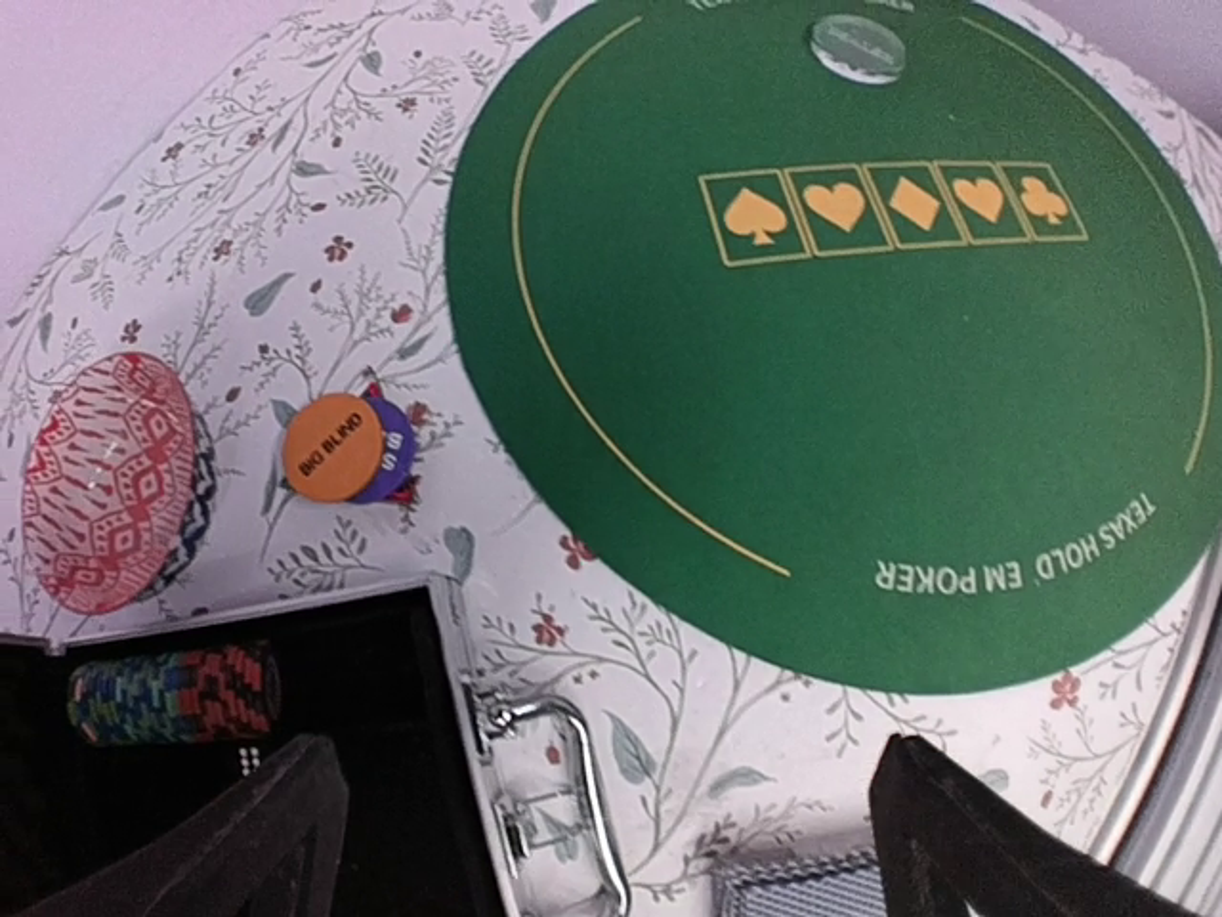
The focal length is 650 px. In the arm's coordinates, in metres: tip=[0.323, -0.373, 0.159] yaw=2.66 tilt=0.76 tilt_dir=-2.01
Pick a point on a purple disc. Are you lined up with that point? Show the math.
Purple disc: at (396, 430)
Where the gripper would land if lowered vertically: (624, 705)
Offset right in the image ≈ -0.094 m
Offset up in the image ≈ 0.110 m
Image right, in the arm's axes = (cos(yaw), sin(yaw)) = (cos(2.66), sin(2.66)) = (-0.886, 0.463)
Image up, in the arm's axes = (-sin(yaw), cos(yaw)) = (-0.463, -0.886)
Move = offset right × image right + offset up × image up = -0.094 × (-0.886, 0.463) + 0.110 × (-0.463, -0.886) = (0.032, -0.141) m
Target = tip + move = (0.323, -0.373) + (0.032, -0.141) = (0.355, -0.514) m
Length of the move = √(0.032² + (-0.141)²) = 0.145 m
Lined up (within 0.02 m)? 0.145 ≥ 0.02, so no
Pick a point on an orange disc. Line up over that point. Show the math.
Orange disc: at (333, 440)
Where the gripper would land if lowered vertically: (624, 705)
Offset right in the image ≈ -0.121 m
Offset up in the image ≈ 0.105 m
Image right, in the arm's axes = (cos(yaw), sin(yaw)) = (cos(2.66), sin(2.66)) = (-0.886, 0.463)
Image up, in the arm's axes = (-sin(yaw), cos(yaw)) = (-0.463, -0.886)
Move = offset right × image right + offset up × image up = -0.121 × (-0.886, 0.463) + 0.105 × (-0.463, -0.886) = (0.059, -0.149) m
Target = tip + move = (0.323, -0.373) + (0.059, -0.149) = (0.382, -0.522) m
Length of the move = √(0.059² + (-0.149)²) = 0.160 m
Lined up before moving (within 0.02 m)? 0.160 ≥ 0.02, so no
